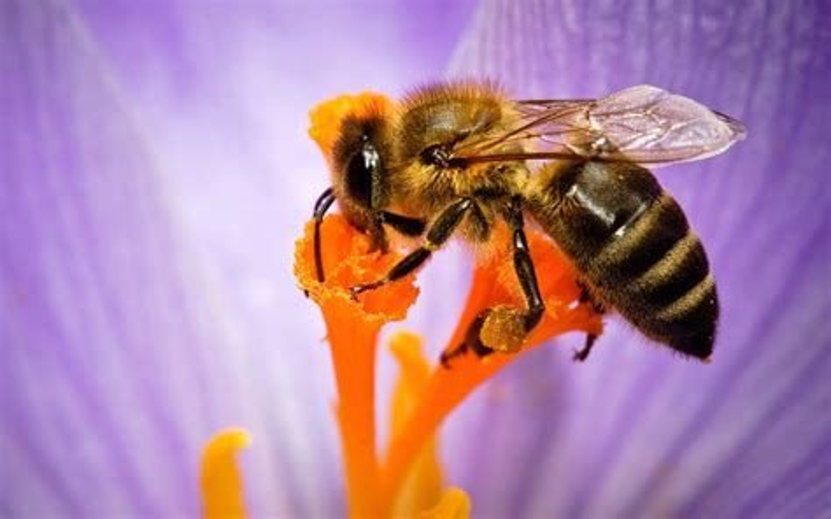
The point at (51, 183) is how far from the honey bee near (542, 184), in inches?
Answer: 0.9
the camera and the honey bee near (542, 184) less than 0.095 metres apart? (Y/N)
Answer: Y
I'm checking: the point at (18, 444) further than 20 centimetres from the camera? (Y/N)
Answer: N
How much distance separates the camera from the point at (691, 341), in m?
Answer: 0.067
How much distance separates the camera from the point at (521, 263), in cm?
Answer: 6.7
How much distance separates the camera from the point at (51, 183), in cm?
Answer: 7.9
